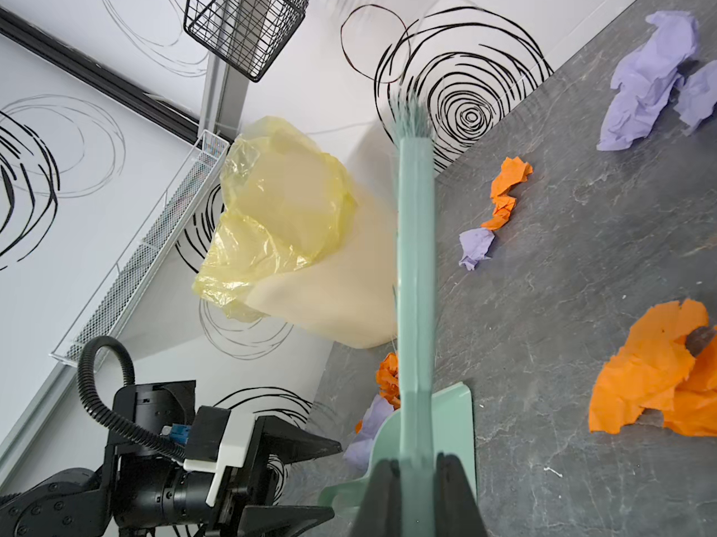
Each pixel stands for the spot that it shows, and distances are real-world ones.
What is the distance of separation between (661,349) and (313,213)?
374mm

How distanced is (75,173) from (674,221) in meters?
0.934

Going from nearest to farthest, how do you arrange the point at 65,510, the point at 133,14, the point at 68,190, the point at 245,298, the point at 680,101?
the point at 680,101
the point at 65,510
the point at 245,298
the point at 133,14
the point at 68,190

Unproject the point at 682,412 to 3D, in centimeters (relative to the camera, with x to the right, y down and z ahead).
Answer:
(16.7, 7.0, 17.0)

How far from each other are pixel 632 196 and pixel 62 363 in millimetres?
810

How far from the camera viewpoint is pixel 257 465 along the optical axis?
37.9cm

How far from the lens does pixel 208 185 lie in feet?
2.755

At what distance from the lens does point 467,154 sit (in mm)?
608

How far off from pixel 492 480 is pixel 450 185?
44.7cm

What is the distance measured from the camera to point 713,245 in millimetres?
197

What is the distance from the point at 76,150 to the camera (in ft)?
2.623

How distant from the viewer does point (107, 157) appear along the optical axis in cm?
81.6

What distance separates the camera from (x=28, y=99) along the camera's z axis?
0.794 m

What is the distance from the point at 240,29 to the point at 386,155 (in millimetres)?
323

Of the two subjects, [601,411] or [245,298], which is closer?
[601,411]

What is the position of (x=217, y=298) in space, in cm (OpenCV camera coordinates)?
(-17.9, 3.7, 52.6)

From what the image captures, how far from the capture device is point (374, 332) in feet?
1.767

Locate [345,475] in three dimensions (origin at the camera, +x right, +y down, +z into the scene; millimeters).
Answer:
(-13, 255, 505)

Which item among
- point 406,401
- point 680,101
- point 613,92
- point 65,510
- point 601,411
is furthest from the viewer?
point 65,510

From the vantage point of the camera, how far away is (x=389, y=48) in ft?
1.938

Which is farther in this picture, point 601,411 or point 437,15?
point 437,15

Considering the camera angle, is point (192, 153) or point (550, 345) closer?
point (550, 345)

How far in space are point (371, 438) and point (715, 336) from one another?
1.167 feet
